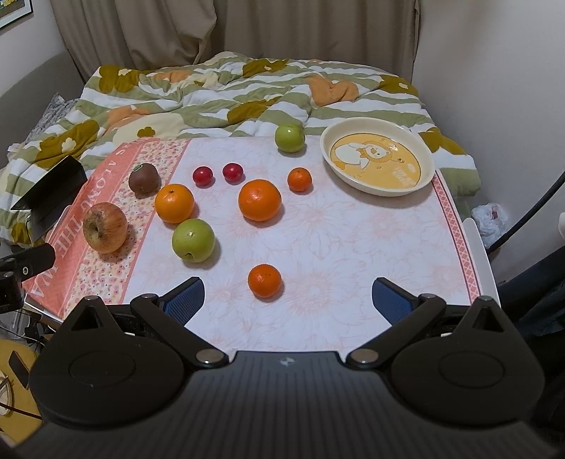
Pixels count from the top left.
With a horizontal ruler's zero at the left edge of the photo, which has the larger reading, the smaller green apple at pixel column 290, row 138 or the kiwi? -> The smaller green apple
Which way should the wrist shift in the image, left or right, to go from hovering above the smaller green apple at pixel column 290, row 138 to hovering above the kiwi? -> Left
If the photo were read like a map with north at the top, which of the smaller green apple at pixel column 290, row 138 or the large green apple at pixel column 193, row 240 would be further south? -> The large green apple
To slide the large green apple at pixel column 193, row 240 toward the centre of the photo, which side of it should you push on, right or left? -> Left
